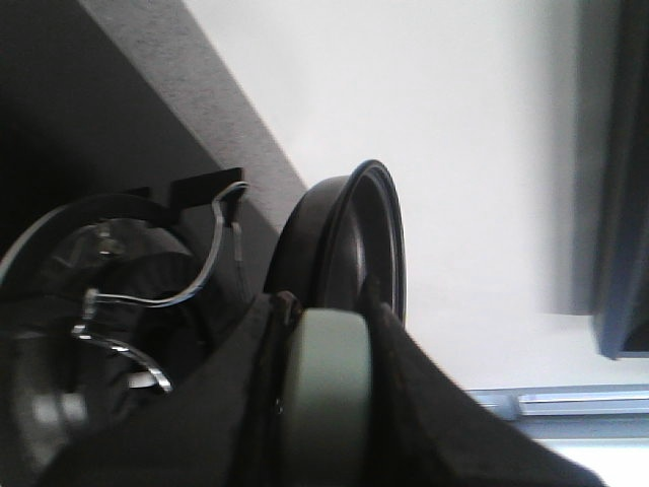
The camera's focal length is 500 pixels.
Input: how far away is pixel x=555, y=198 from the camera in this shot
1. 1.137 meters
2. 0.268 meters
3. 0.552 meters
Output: 3. 0.552 meters
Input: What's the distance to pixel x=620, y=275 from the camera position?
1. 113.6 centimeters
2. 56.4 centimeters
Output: 2. 56.4 centimeters
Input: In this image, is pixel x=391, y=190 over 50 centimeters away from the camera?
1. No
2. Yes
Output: 1. No
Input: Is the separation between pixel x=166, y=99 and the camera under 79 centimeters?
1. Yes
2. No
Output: 1. Yes
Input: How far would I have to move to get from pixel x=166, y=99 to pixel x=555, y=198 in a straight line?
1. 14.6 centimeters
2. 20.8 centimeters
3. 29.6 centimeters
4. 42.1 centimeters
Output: 4. 42.1 centimeters
